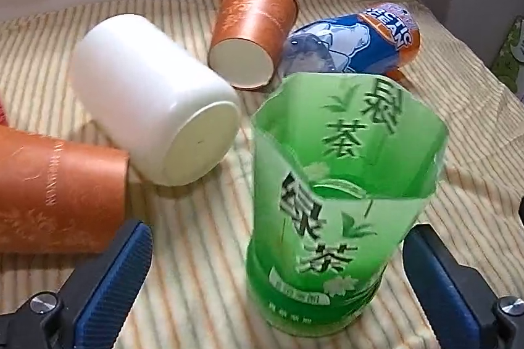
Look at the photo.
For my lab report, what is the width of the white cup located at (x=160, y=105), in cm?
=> 6.6 centimetres
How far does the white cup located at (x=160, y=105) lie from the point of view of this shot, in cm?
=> 18.5 centimetres
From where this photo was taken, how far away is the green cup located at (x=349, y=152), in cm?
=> 15.2 centimetres
